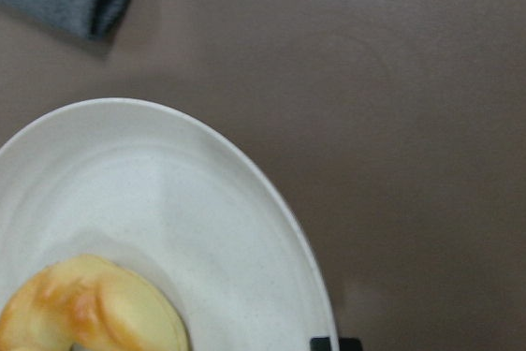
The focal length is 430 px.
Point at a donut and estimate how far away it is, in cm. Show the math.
Location: (85, 300)
Edge pixels: (7, 303), (169, 303)
Span in pixels = 169 − 7 = 162 px
True span ≈ 6.5 cm
Distance from the camera = focal length × true span ÷ span in pixels = 430 × 6.5 ÷ 162 = 17.3 cm
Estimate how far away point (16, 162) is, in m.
0.190
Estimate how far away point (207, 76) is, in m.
0.200
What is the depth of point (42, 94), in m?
0.216
